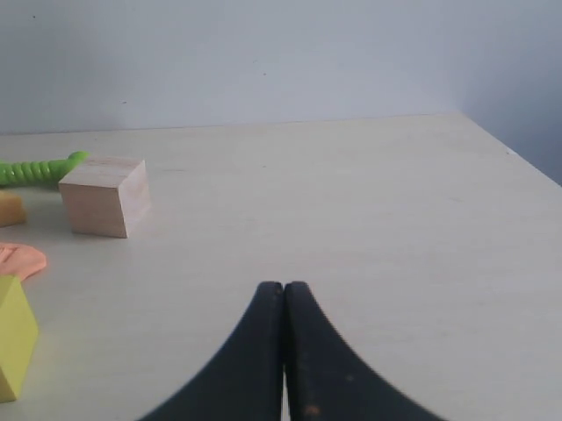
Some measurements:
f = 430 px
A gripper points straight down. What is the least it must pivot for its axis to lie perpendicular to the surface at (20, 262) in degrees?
5
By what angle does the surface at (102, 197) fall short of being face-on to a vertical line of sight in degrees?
90
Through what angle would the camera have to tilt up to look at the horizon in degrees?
34
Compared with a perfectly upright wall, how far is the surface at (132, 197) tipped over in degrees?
2
